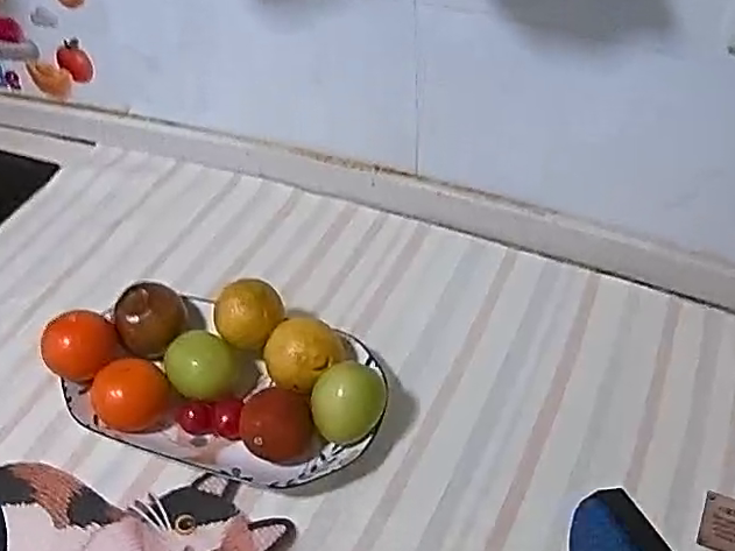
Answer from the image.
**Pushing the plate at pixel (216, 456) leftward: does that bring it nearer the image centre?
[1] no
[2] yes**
[1] no

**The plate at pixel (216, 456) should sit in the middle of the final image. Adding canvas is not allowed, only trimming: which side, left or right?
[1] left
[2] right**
[2] right

